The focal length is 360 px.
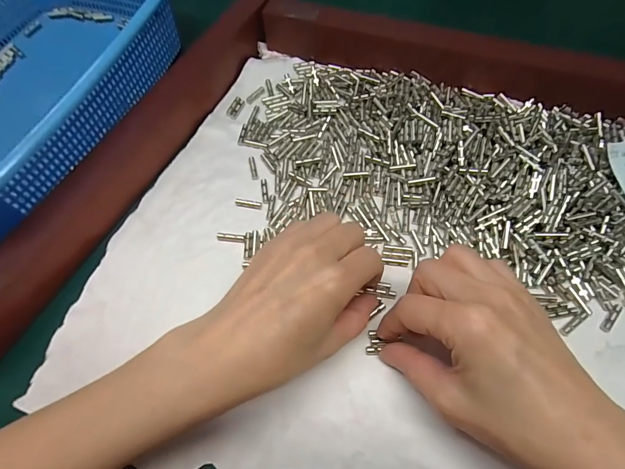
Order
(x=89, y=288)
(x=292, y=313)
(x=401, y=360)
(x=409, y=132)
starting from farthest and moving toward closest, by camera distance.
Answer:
(x=409, y=132) > (x=89, y=288) > (x=401, y=360) > (x=292, y=313)

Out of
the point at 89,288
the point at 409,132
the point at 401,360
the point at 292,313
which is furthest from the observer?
the point at 409,132

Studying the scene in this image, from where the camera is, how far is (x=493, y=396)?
15.6 cm

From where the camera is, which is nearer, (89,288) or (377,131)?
(89,288)

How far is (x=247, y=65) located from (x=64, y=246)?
0.216 metres

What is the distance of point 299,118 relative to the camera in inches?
12.14

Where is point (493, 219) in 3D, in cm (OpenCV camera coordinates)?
(12.7, -1.1, 25.2)

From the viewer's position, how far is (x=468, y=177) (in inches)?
10.49

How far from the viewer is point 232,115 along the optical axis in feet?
1.030

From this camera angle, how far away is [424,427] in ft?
0.672

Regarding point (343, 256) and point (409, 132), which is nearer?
point (343, 256)

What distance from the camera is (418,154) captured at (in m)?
0.279

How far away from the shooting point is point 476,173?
0.267m

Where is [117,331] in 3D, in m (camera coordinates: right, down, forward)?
(-0.133, 0.066, 0.244)

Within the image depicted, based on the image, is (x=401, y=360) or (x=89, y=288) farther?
(x=89, y=288)

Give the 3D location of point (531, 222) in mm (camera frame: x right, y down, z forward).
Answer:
(151, -8, 247)

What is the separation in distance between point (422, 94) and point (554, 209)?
137 millimetres

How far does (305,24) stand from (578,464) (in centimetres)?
34.2

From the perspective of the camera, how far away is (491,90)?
303 millimetres

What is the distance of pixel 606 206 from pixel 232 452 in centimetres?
29.2

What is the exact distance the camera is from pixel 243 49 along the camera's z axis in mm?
330

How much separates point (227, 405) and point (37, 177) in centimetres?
20.1

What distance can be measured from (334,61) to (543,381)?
0.297 m
